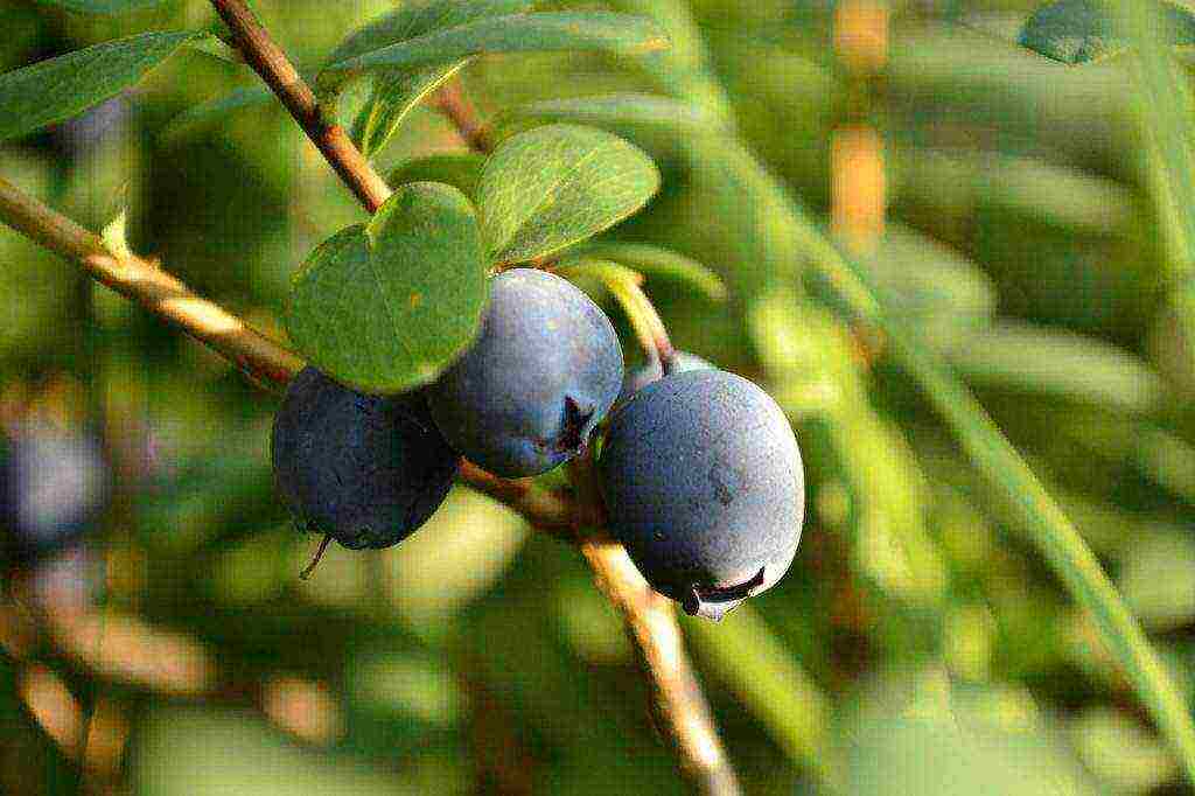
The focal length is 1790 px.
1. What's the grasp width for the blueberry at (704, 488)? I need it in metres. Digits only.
0.009
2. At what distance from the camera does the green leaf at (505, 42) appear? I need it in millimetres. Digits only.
79
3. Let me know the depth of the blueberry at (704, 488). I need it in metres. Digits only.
0.083
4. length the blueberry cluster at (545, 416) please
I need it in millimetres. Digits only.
24
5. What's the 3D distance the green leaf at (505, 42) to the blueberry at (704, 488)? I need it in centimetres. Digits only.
2.2
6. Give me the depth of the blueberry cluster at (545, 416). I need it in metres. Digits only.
0.080
